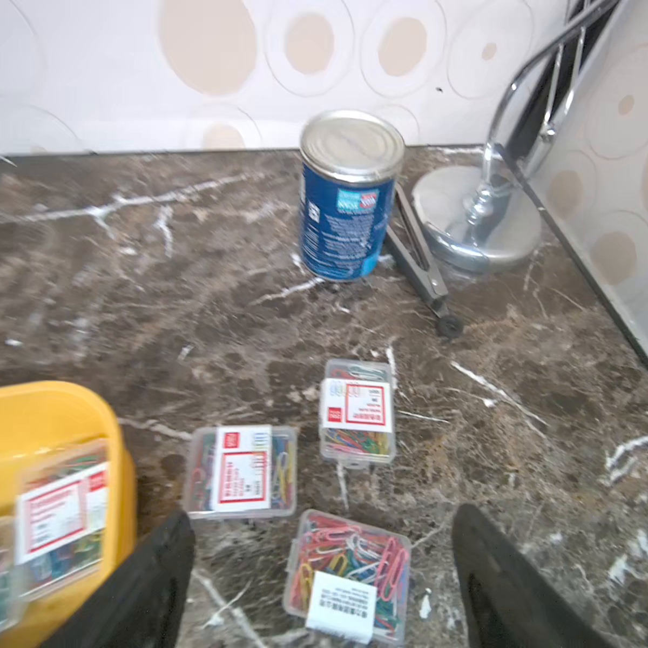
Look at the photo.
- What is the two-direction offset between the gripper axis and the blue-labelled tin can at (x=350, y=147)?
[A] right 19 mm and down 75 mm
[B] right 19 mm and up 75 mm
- B
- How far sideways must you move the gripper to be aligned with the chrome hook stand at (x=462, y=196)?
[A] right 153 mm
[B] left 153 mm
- A
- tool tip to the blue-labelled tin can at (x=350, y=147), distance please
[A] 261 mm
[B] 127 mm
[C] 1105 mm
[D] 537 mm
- A
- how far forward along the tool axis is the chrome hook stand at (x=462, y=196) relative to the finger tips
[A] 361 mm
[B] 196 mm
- A
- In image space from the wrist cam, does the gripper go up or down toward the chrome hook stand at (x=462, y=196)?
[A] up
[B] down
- A
